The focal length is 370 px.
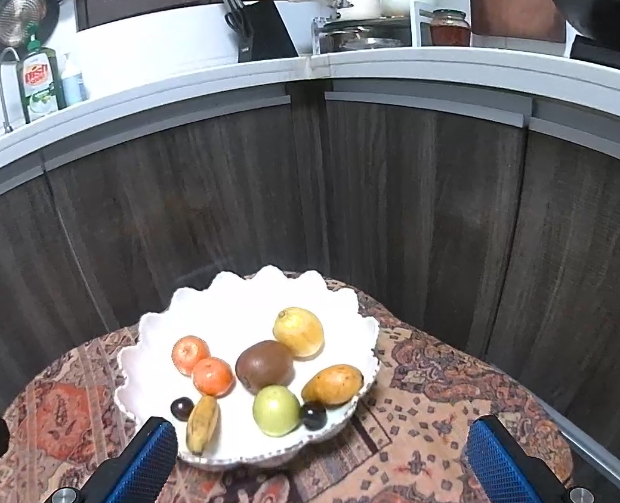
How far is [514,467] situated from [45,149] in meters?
0.58

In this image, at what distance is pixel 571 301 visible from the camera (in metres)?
0.31

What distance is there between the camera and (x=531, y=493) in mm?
58

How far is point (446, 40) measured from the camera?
0.77m

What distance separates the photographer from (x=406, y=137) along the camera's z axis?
0.45 meters

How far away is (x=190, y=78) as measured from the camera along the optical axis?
0.47m

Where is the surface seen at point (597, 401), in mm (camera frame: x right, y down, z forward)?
(327, 154, 295)

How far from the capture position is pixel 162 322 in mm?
428

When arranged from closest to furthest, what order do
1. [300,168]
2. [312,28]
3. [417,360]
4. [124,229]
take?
[417,360]
[124,229]
[300,168]
[312,28]

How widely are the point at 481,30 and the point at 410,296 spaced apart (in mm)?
767

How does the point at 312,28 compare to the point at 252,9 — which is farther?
the point at 312,28

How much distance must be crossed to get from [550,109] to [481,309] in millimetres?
265

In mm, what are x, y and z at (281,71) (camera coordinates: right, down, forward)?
(-46, -290, 538)

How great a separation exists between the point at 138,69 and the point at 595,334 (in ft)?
3.75

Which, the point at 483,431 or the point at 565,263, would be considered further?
the point at 565,263

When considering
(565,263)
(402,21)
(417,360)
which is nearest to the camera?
(565,263)

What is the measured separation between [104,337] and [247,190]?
33.3 cm

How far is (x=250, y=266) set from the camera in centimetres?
66.6

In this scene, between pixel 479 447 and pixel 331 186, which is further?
pixel 331 186

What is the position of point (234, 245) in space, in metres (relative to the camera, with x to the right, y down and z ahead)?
(-0.131, -0.013, 0.635)

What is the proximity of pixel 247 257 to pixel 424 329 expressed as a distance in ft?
1.08

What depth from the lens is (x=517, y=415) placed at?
31.0 centimetres

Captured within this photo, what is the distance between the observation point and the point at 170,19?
2.833 ft
